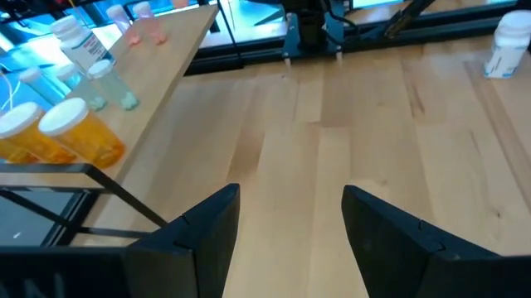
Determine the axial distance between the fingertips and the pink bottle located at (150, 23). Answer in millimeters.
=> about 379 mm
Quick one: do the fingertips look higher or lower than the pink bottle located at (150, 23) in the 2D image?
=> lower
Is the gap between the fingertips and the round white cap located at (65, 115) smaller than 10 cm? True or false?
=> false
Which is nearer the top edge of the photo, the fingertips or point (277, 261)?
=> the fingertips
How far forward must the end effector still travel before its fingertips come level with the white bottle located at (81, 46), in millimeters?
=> about 324 mm
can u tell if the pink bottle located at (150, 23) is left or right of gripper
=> left
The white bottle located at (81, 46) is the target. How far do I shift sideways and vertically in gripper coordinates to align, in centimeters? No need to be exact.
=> left by 29 cm; up by 7 cm
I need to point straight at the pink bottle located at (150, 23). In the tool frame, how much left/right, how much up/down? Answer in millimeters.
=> left by 202 mm; up by 103 mm
